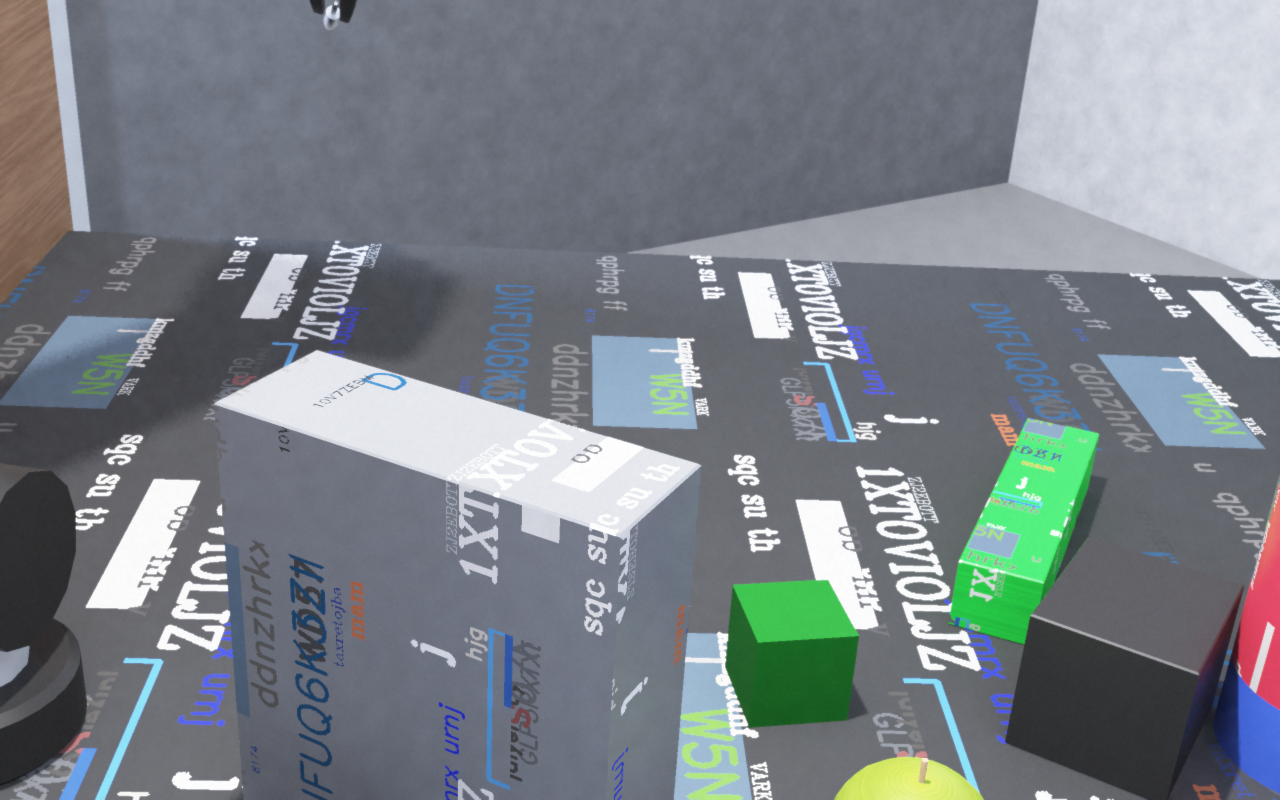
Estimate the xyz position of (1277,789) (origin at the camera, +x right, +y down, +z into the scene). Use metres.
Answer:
(0.283, 0.173, 0.669)

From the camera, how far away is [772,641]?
0.671 metres

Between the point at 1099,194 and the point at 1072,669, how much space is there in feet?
11.246

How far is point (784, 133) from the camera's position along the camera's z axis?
358.8cm

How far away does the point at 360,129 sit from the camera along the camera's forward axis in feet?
9.691

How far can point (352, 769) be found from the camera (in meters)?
0.559

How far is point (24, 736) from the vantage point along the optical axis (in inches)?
24.53

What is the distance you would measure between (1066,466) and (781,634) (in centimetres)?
26.4

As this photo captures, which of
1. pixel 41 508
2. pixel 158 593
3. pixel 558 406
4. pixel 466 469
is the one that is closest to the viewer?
pixel 466 469

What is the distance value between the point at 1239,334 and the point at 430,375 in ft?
2.037

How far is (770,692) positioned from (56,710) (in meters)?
0.309

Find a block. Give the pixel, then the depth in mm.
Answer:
(790, 653), 676 mm

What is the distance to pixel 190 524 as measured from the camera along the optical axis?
82.3 centimetres

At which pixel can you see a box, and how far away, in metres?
[1023,531], 0.788 metres

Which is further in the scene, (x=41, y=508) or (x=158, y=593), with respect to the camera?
(x=158, y=593)

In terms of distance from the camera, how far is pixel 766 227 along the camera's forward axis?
3670mm

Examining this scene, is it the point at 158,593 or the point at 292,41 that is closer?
the point at 158,593

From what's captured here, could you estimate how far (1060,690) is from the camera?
664 millimetres

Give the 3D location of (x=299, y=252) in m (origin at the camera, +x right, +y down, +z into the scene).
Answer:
(-0.273, -0.118, 1.206)
